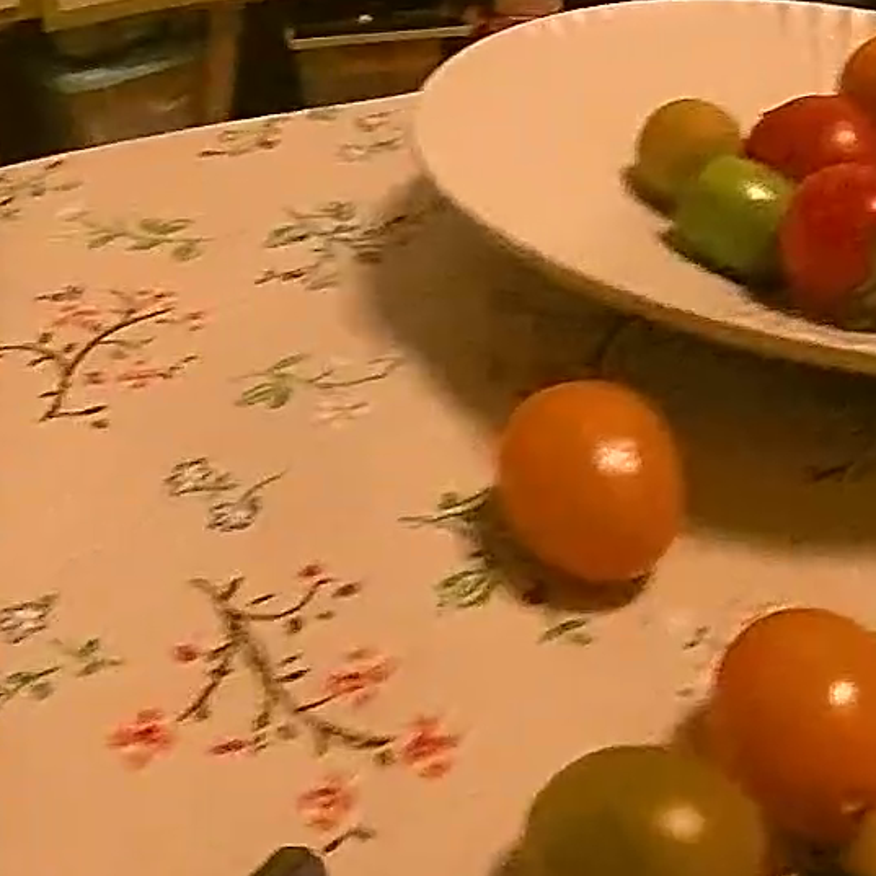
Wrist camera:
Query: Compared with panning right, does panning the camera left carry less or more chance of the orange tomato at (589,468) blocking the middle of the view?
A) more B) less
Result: B
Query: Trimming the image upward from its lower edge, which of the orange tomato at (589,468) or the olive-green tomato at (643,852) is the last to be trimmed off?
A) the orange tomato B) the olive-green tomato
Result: A
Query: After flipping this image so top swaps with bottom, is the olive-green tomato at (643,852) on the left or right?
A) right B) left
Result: A
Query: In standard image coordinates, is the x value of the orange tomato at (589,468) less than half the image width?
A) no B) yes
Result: A
